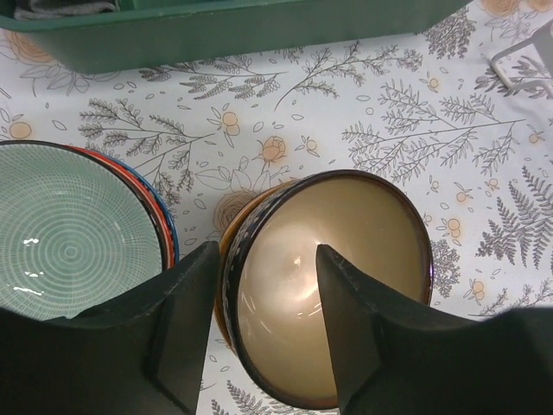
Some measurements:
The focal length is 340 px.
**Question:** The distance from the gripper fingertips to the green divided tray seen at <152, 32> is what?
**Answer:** about 0.128 m

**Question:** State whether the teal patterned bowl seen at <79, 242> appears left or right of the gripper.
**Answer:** left

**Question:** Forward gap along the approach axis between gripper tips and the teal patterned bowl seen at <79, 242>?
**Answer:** about 0.027 m

